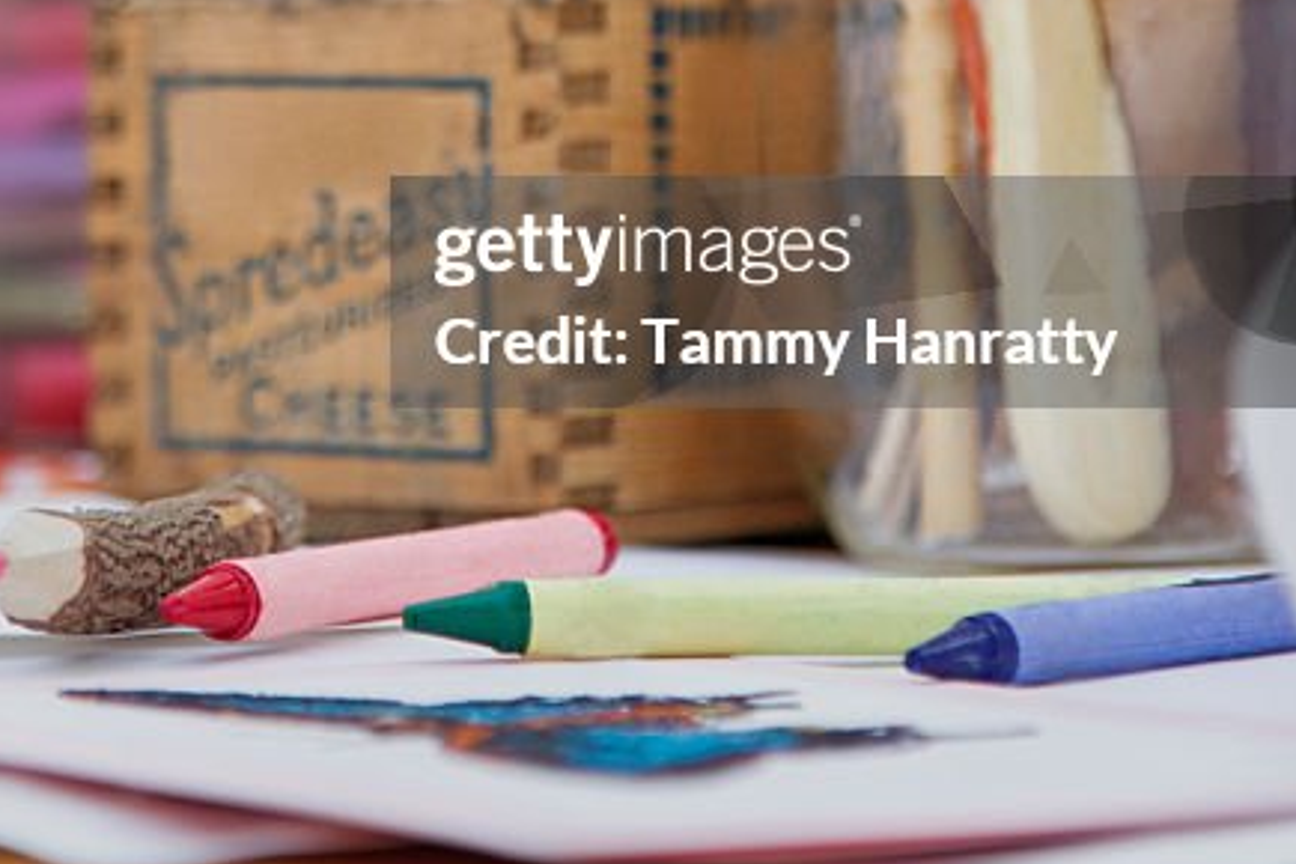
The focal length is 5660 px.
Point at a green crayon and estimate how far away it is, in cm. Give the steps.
Pixel: (746, 612)
Edges: (409, 630), (1187, 573)
Apparent size = √((1187 − 409)² + (630 − 573)²) = 780 px
True size ≈ 8.3 cm
Depth = focal length × true size ÷ apparent size = 5660 × 8.3 ÷ 780 = 60.2 cm
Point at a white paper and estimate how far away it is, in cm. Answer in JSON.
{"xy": [645, 814], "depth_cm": 53.0}
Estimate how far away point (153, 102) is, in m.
0.729
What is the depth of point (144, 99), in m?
0.729
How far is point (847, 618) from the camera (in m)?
0.606
